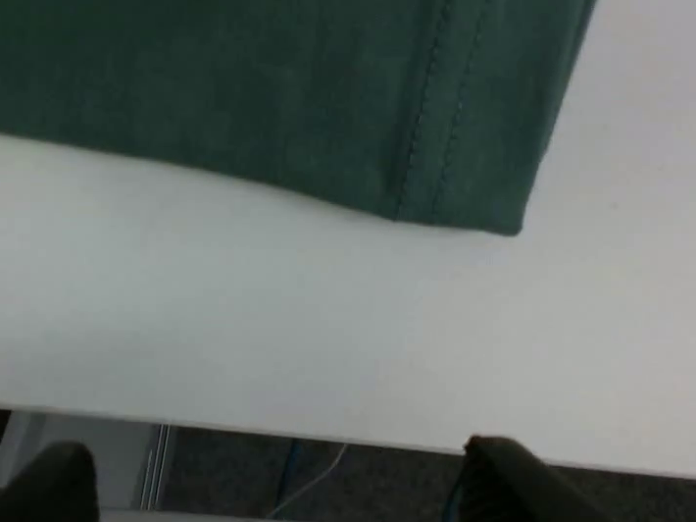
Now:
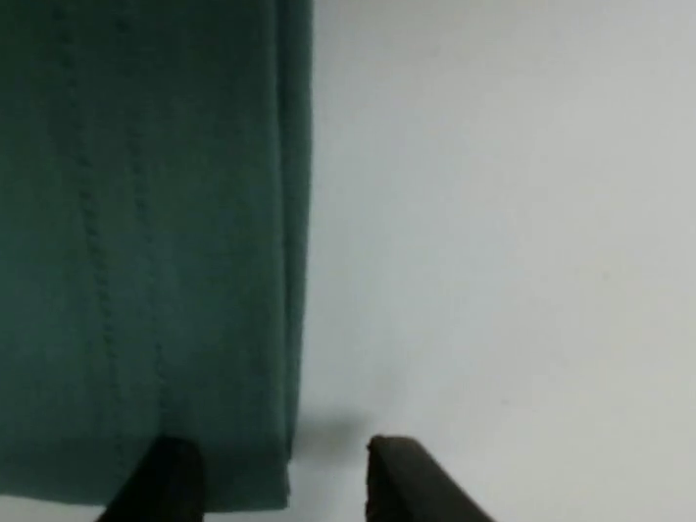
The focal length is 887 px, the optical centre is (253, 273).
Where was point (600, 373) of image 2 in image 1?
[677, 195]
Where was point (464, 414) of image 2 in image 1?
[574, 213]
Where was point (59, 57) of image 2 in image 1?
out of view
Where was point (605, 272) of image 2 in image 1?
out of view
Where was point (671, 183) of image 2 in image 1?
out of view
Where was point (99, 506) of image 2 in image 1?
on the gripper
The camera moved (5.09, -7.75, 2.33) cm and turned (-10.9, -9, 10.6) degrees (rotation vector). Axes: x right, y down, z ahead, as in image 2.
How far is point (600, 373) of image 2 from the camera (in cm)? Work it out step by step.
Match in image 1: (677, 195)
Lens distortion: small
Corrected for the turn = (677, 195) rotated by (10.9, 9, -10.6) degrees = (847, -100)
Shift in y = -100 − 373 = -473 px
Pixels from centre = -100 − 273 = -373 px
Depth = (focal length × move down − pixels from centre × move ahead) ÷ shift = (887 × (-7.75) − (-373) × 2.33) ÷ (-473) = (-6874.25 − (-869.09)) ÷ (-473) = -6005.16 ÷ (-473) = 12.7 cm
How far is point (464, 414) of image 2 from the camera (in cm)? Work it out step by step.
Match in image 1: (574, 213)
Lens distortion: small
Corrected for the turn = (574, 213) rotated by (10.9, 9, -10.6) degrees = (723, -51)
Shift in y = -51 − 414 = -465 px
Pixels from centre = -51 − 273 = -324 px
Depth = (focal length × move down − pixels from centre × move ahead) ÷ shift = (887 × (-7.75) − (-324) × 2.33) ÷ (-465) = (-6874.25 − (-754.92)) ÷ (-465) = -6119.33 ÷ (-465) = 13.2 cm
